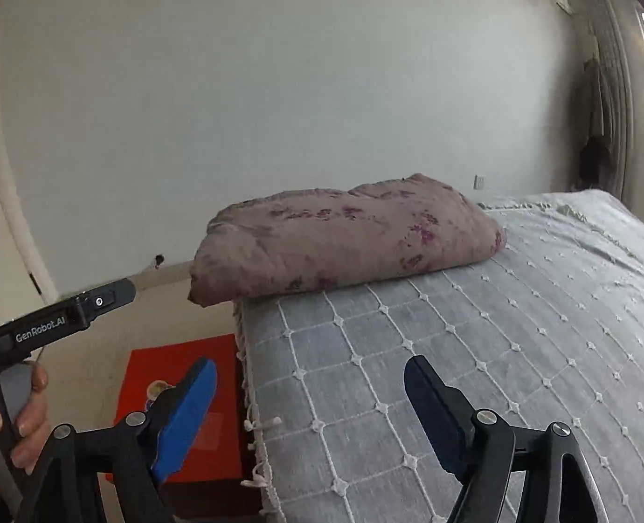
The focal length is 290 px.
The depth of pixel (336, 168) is 128 centimetres.
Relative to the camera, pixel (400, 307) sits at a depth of 39 centimetres.
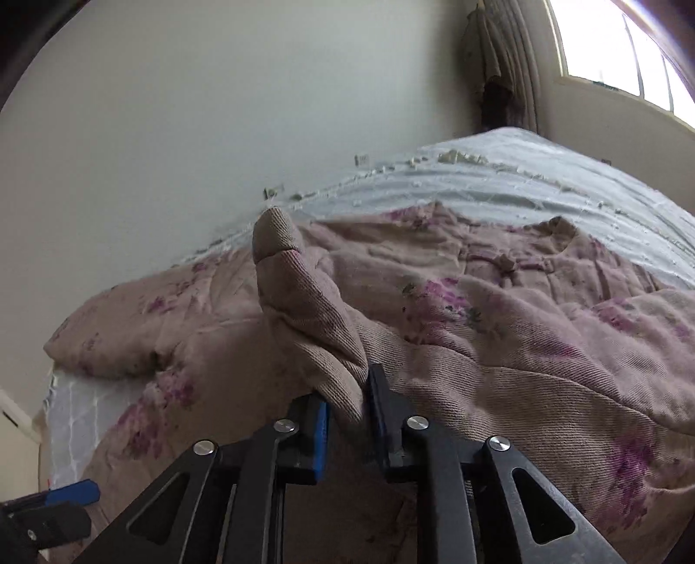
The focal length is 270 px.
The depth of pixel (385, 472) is 6 centimetres.
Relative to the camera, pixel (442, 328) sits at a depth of 16 centimetres.
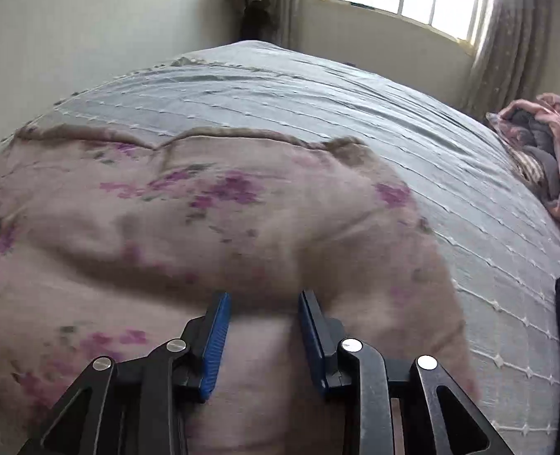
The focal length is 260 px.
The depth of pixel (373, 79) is 92 centimetres.
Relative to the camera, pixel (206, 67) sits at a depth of 70 centimetres.
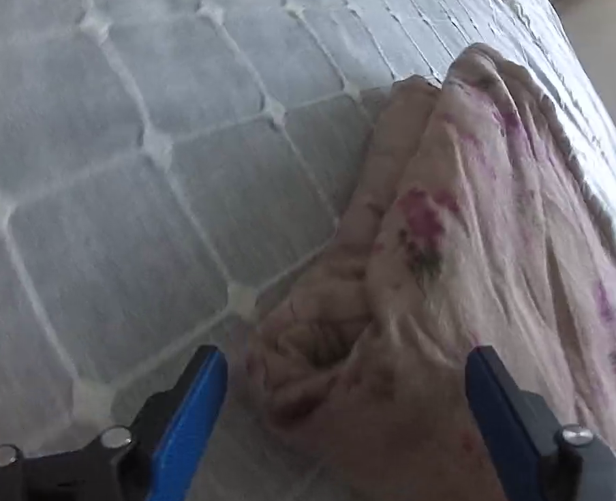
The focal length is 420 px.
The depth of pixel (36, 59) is 13 centimetres.
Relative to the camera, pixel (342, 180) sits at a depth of 22 centimetres.
